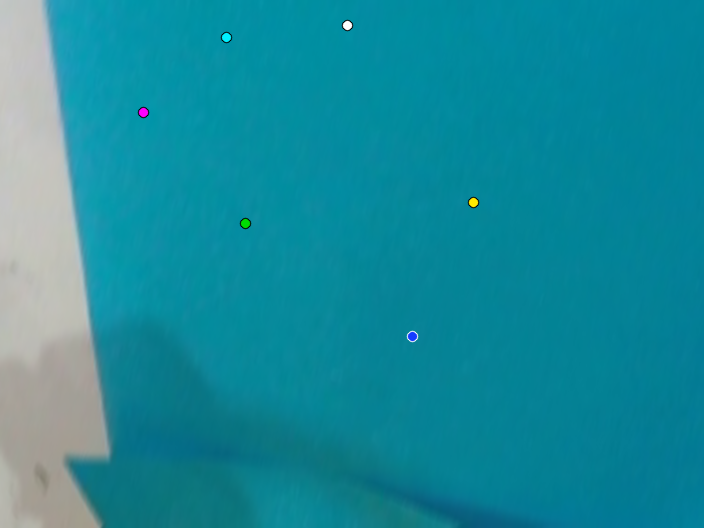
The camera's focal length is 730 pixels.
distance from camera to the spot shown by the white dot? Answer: 7.9 centimetres.
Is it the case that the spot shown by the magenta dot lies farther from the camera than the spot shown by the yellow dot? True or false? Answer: True.
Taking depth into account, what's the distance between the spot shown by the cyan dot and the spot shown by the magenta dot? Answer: 1.9 centimetres.
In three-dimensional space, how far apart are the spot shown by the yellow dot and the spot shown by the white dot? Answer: 2.4 centimetres.
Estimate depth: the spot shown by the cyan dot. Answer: 9.0 centimetres.
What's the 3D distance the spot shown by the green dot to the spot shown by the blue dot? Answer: 2.7 centimetres.
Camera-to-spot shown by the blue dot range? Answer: 7.9 centimetres.
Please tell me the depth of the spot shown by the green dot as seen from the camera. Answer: 9.3 centimetres.
